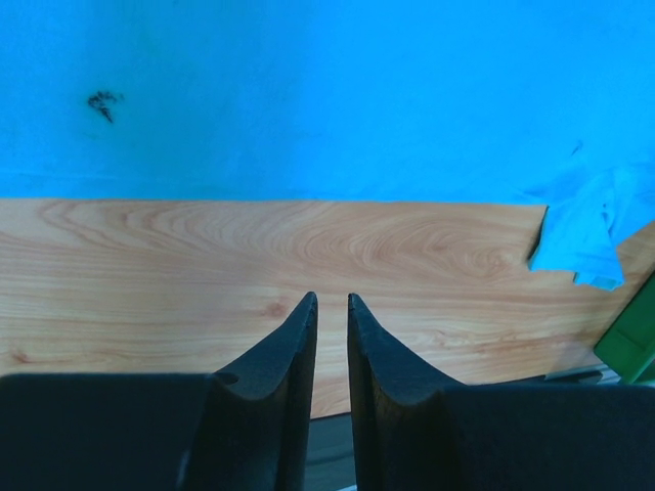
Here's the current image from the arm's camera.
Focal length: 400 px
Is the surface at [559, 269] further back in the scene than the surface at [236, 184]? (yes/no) yes
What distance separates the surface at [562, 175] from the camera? 12.3 inches or so.
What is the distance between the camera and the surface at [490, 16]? That's 8.3 inches.
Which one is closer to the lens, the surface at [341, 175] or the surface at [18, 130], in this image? The surface at [18, 130], by the look of it.
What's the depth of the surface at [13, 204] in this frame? Looks like 6.2 inches.
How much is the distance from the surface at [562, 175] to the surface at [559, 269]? Straight line: 4.5 inches.
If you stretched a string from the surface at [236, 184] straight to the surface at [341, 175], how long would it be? Close to 2.3 inches.
